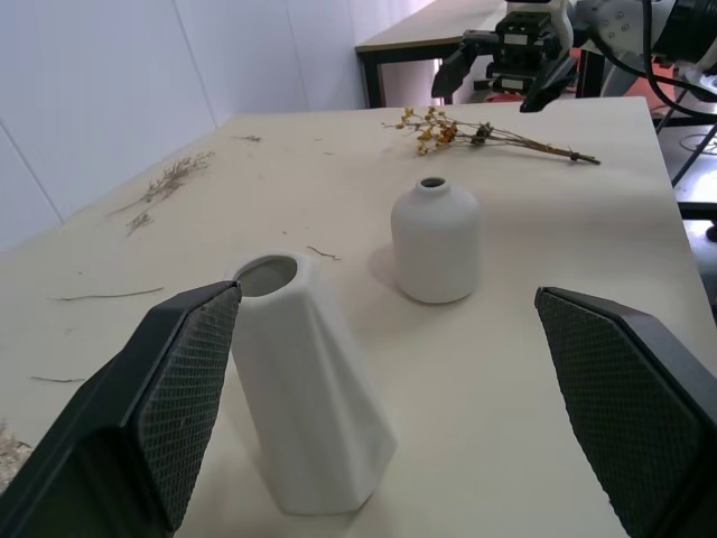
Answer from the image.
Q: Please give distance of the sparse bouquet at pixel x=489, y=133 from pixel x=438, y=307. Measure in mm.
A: Approx. 379 mm.
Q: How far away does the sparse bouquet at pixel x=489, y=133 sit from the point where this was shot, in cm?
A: Approx. 64.2 cm.
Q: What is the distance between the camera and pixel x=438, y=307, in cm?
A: Approx. 36.7 cm.
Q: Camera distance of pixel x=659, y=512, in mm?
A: Approx. 63 mm.
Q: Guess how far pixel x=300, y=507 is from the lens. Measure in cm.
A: Approx. 22.4 cm.
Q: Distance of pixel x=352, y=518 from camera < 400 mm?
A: Yes.
